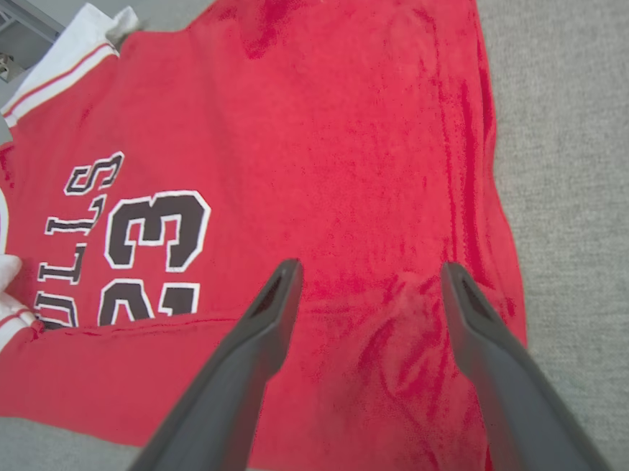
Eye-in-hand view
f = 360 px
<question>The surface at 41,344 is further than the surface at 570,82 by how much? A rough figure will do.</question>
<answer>11 centimeters</answer>
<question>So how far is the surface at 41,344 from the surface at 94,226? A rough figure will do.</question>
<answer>8 centimeters</answer>
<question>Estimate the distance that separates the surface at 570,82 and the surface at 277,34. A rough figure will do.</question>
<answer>15 centimeters</answer>
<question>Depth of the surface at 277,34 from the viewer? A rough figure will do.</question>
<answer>20 centimeters</answer>
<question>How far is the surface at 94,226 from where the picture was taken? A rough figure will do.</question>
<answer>24 centimeters</answer>
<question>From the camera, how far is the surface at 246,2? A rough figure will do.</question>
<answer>21 centimeters</answer>
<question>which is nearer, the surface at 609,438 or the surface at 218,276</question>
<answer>The surface at 609,438</answer>
